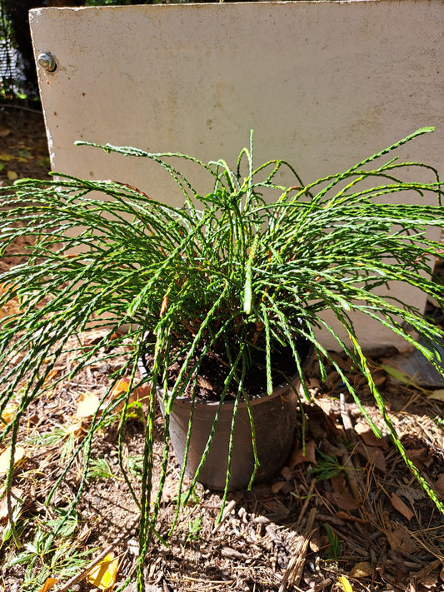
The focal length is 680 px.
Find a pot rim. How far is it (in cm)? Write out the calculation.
Location: (241, 403)
Edges: (157, 391), (302, 378)
Size in the image = √((302 - 157)² + (391 - 378)²) = 146 px
Physical size ≈ 18.5 cm
Depth = focal length · physical size / size in the image = 680 · 18.5 / 146 = 86.2 cm
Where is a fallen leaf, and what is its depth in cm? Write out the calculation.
Location: (341, 494)
Edges: (331, 477), (351, 509)
Size in the image = √((351 - 331)² + (509 - 477)²) = 38 px
Physical size ≈ 5.5 cm
Depth = focal length · physical size / size in the image = 680 · 5.5 / 38 = 98.4 cm
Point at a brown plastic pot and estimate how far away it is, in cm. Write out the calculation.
Location: (242, 451)
Edges: (172, 441), (294, 430)
Size in the image = √((294 - 172)² + (441 - 430)²) = 122 px
Physical size ≈ 16.6 cm
Depth = focal length · physical size / size in the image = 680 · 16.6 / 122 = 92.5 cm
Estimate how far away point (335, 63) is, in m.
1.018
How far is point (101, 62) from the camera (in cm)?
106.1
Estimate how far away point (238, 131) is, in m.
1.082
